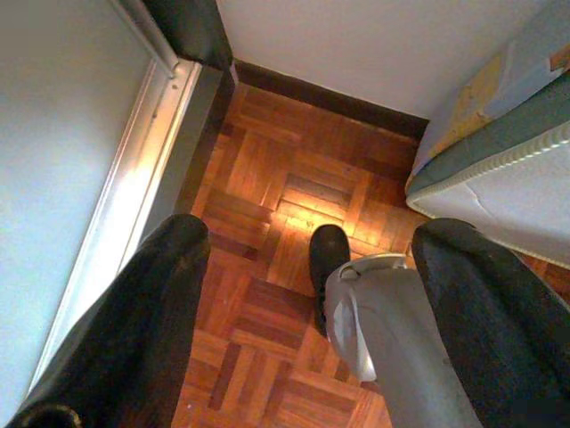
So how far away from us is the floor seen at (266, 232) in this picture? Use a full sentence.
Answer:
The z-distance from the camera to the floor seen at (266, 232) is 664 millimetres.
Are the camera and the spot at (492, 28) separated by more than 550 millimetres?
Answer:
No.
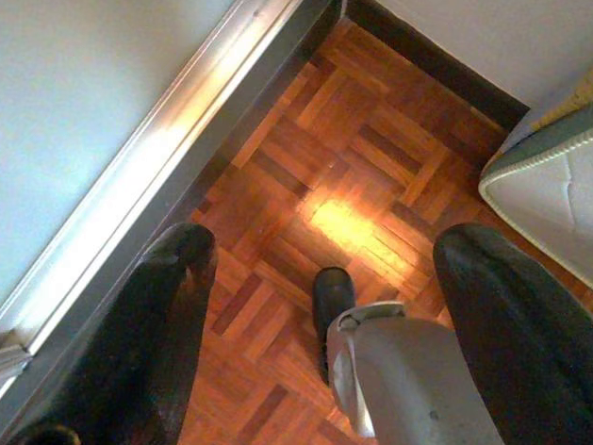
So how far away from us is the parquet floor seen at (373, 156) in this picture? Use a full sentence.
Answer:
The z-distance from the camera to the parquet floor seen at (373, 156) is 661 millimetres.
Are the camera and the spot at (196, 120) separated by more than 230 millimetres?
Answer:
Yes.
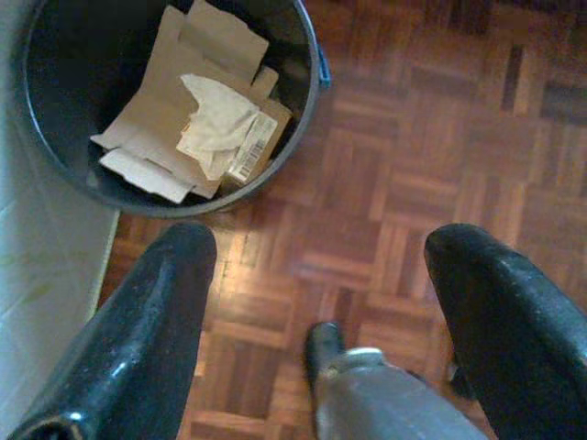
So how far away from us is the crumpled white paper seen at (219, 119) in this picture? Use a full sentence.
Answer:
The z-distance from the camera to the crumpled white paper seen at (219, 119) is 515 millimetres.
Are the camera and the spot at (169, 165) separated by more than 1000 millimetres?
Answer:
No.
